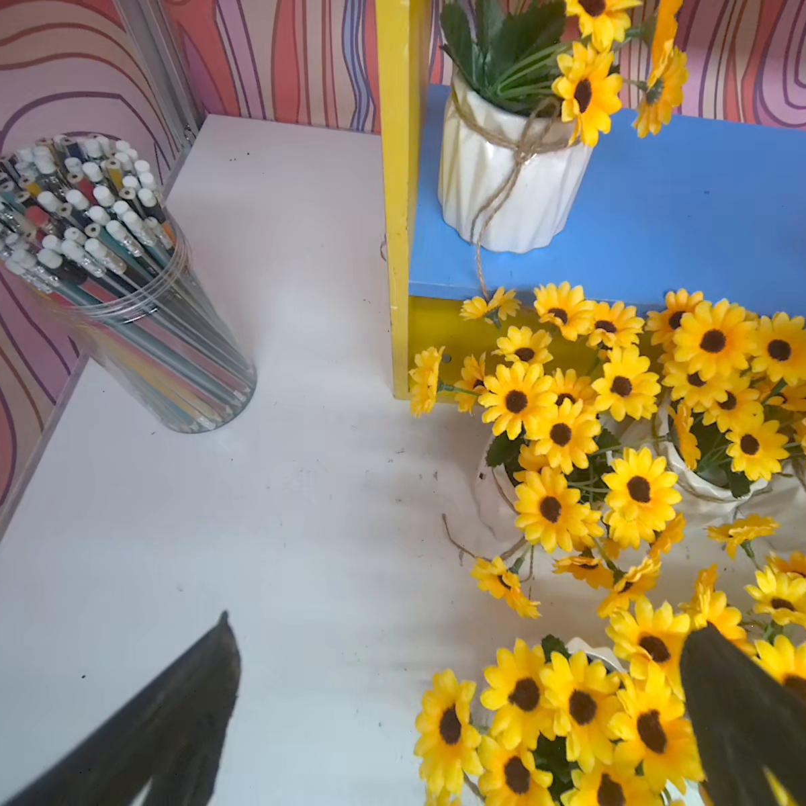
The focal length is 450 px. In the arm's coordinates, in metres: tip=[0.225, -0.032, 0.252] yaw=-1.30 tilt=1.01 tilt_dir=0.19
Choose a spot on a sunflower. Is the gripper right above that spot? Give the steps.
Sunflower: at (447, 734)
Going straight down, the gripper lands at: (412, 674)
Offset right in the image ≈ 0.010 m
Offset up in the image ≈ -0.023 m
Image right, in the arm's axes = (cos(yaw), sin(yaw)) = (cos(-1.30), sin(-1.30)) = (0.267, -0.964)
Image up, in the arm's axes = (-sin(yaw), cos(yaw)) = (0.964, 0.267)
Move = offset right × image right + offset up × image up = 0.010 × (0.267, -0.964) + (-0.023) × (0.964, 0.267) = (-0.020, -0.016) m
Target = tip + move = (0.225, -0.032) + (-0.020, -0.016) = (0.205, -0.048) m
Length of the move = √((-0.020)² + (-0.016)²) = 0.026 m
Lined up (within 0.02 m)? 0.026 ≥ 0.02, so no
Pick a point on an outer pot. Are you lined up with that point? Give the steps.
Outer pot: at (523, 228)
Going straight down, the gripper lands at: (412, 674)
Offset right in the image ≈ 0.050 m
Offset up in the image ≈ 0.215 m
Image right, in the arm's axes = (cos(yaw), sin(yaw)) = (cos(-1.30), sin(-1.30)) = (0.267, -0.964)
Image up, in the arm's axes = (-sin(yaw), cos(yaw)) = (0.964, 0.267)
Move = offset right × image right + offset up × image up = 0.050 × (0.267, -0.964) + 0.215 × (0.964, 0.267) = (0.221, 0.009) m
Target = tip + move = (0.225, -0.032) + (0.221, 0.009) = (0.446, -0.023) m
Length of the move = √(0.221² + 0.009²) = 0.221 m
Lined up (within 0.02 m)? 0.221 ≥ 0.02, so no
